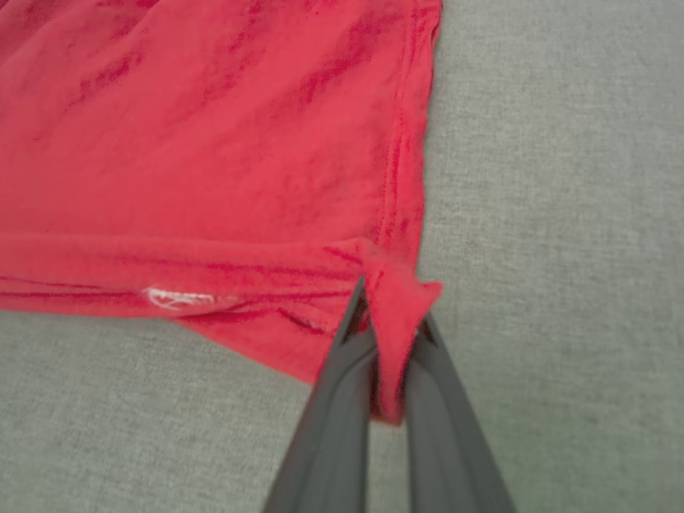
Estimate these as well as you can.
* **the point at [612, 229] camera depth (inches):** 5.7
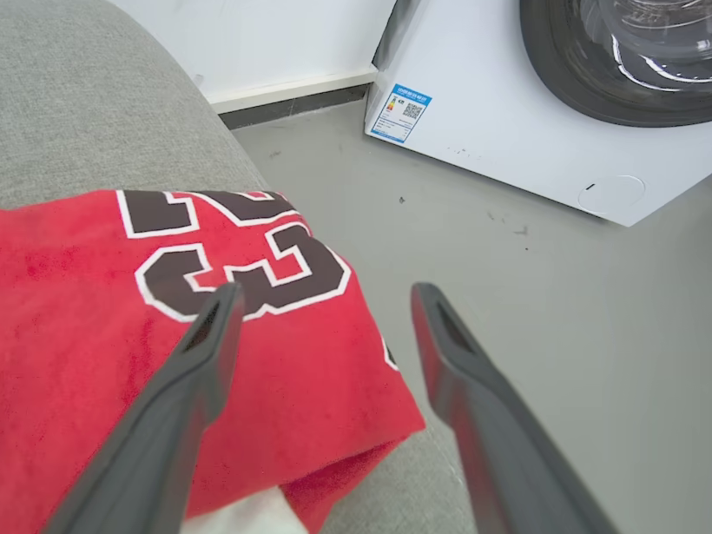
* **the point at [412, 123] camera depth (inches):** 32.5
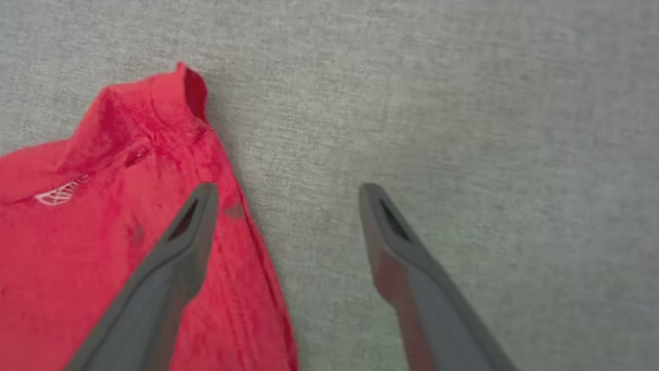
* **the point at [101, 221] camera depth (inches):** 5.3
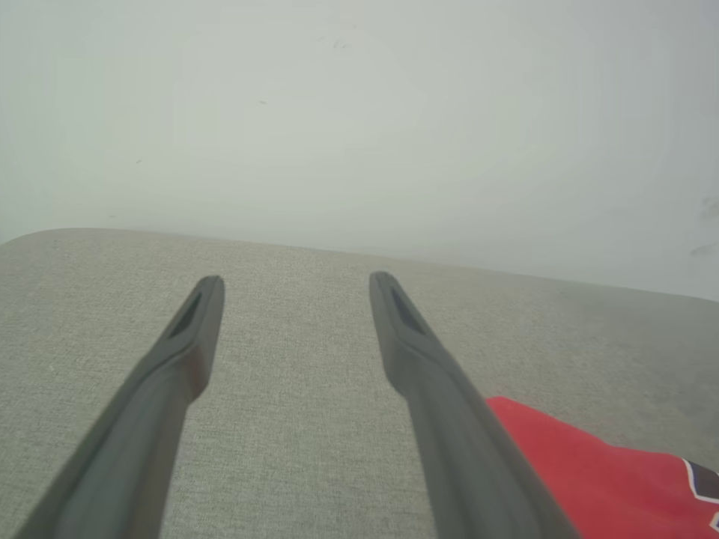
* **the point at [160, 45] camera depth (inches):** 20.2
